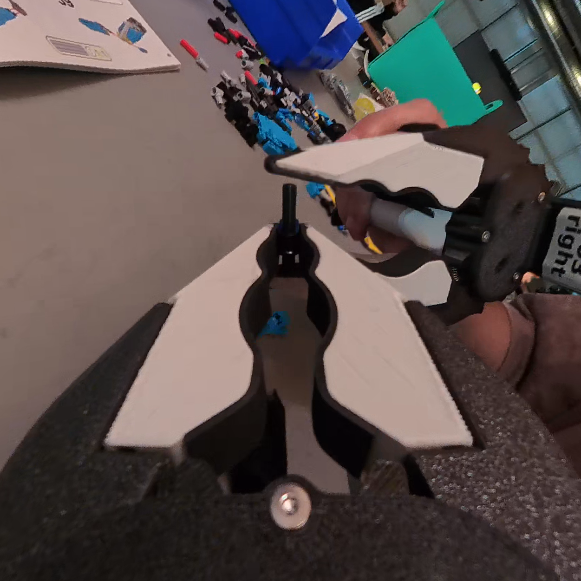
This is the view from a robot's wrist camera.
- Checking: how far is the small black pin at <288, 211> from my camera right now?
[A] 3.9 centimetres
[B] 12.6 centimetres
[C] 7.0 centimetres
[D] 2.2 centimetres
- [B] 12.6 centimetres
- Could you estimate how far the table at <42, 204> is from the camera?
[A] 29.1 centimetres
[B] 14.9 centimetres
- [B] 14.9 centimetres
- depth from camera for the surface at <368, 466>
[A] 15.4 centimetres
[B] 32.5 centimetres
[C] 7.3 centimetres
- [C] 7.3 centimetres
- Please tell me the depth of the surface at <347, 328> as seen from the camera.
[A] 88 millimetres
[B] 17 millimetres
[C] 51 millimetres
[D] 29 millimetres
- [A] 88 millimetres
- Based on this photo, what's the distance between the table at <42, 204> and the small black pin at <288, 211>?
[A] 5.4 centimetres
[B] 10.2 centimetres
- [B] 10.2 centimetres
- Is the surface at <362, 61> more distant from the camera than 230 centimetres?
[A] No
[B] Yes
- [A] No
